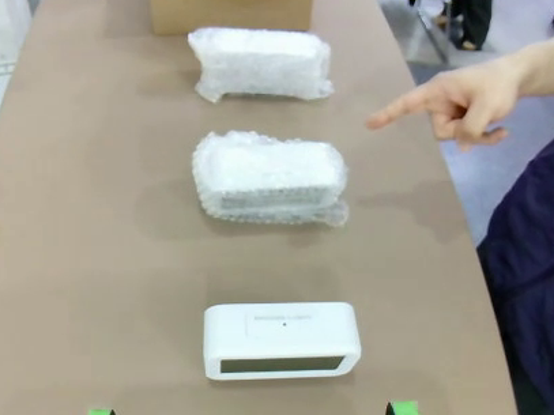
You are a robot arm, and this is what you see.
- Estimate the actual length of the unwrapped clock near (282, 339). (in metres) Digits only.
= 0.131
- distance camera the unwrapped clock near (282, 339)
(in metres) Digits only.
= 0.408
